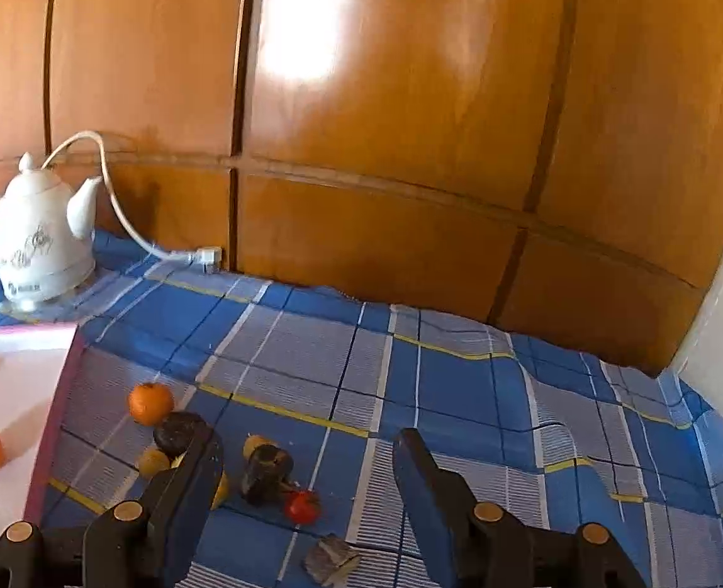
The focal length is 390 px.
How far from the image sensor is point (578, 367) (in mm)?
491

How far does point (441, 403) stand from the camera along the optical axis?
0.383 m

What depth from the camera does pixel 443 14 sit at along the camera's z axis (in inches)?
14.47

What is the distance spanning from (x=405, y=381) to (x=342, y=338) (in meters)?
0.092

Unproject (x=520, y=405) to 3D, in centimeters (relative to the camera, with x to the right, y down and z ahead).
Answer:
(17.7, 11.6, 38.8)

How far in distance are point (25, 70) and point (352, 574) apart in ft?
2.848

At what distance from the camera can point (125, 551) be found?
0.167ft

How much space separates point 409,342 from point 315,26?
40.7cm

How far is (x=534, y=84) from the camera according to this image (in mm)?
394

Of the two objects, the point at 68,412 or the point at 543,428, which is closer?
the point at 68,412

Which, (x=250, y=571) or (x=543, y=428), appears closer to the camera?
(x=250, y=571)

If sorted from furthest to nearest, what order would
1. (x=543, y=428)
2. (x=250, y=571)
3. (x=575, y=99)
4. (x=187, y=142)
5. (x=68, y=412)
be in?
(x=187, y=142), (x=575, y=99), (x=543, y=428), (x=68, y=412), (x=250, y=571)

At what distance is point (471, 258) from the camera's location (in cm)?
51.2

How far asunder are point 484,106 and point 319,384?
377 millimetres

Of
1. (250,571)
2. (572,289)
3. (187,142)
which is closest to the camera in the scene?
(250,571)

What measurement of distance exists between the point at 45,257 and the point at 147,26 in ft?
1.163

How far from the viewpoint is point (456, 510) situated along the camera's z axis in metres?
0.077

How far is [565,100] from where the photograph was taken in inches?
15.53

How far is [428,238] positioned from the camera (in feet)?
1.664

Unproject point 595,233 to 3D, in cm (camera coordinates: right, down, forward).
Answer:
(33.1, -9.1, 46.8)

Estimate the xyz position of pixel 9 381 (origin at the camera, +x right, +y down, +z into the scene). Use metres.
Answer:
(-0.355, 0.081, 0.263)

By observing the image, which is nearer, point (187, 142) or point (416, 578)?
point (416, 578)

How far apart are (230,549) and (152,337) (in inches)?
10.06
